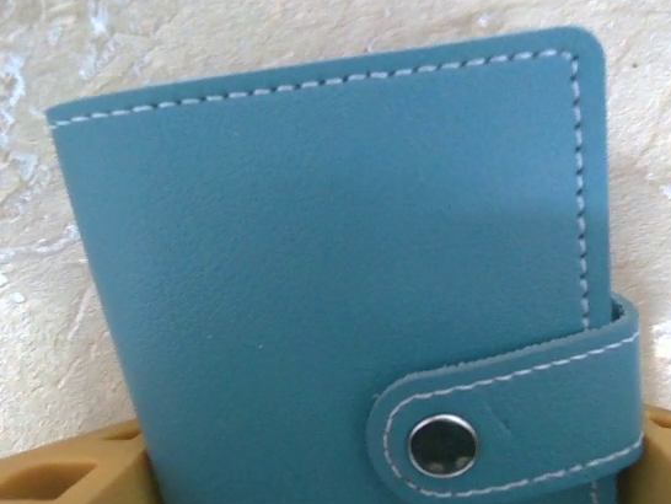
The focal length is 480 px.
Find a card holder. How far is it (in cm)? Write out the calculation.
Pixel: (343, 266)
Edges: (119, 355), (610, 284)
Apparent size = √((610 - 119)² + (355 - 284)²) = 496 px
Real size ≈ 7.0 cm
Distance from the camera = focal length · real size / apparent size = 480 · 7.0 / 496 = 6.8 cm
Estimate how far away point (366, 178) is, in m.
0.061
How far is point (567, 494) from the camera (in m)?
0.071
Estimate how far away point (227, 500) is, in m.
0.070
